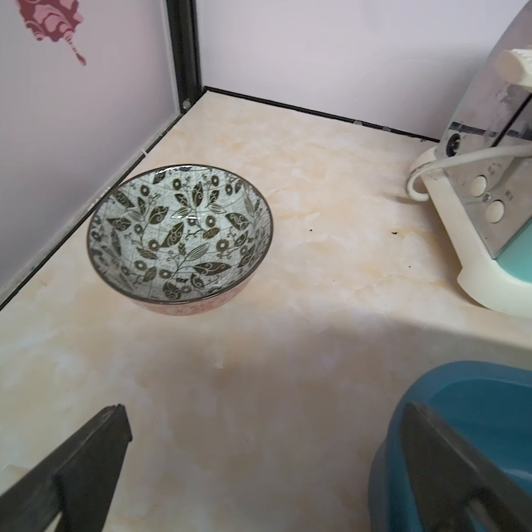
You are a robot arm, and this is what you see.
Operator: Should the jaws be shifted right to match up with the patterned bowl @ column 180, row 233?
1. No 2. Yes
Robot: 1.
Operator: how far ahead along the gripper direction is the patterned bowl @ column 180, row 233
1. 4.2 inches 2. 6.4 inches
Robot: 2.
